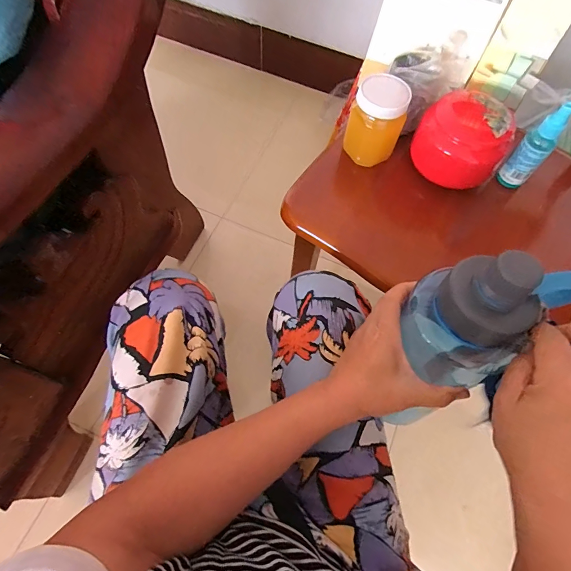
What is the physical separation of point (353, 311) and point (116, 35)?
394mm

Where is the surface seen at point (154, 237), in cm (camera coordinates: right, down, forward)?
(-26.0, -9.5, 72.5)

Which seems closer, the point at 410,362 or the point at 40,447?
the point at 410,362

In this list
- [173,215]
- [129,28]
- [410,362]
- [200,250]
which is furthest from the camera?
[200,250]

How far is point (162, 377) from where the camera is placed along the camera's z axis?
1.295 ft

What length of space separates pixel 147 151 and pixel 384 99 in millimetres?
409

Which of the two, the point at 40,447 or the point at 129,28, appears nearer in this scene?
the point at 129,28

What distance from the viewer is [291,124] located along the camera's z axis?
1142 mm

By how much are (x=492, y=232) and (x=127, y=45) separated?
0.517m

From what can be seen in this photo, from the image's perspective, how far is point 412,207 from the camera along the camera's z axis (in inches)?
21.53

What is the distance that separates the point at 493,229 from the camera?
52.2 centimetres

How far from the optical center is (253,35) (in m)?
1.205

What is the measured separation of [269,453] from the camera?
1.084 feet

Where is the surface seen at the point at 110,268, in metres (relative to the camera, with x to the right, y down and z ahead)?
(-0.305, -0.029, 0.638)

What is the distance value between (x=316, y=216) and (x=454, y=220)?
0.201 meters

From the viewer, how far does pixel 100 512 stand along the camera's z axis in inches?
11.55

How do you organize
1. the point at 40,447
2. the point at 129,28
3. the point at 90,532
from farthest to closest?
the point at 40,447 > the point at 129,28 > the point at 90,532

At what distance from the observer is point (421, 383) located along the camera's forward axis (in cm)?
34.4

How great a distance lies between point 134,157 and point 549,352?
2.082ft

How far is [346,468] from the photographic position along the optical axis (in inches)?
15.19

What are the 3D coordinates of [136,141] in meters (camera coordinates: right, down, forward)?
(-0.247, -0.240, 0.610)

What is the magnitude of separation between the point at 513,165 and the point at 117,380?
1.992ft

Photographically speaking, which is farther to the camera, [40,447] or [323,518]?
[40,447]
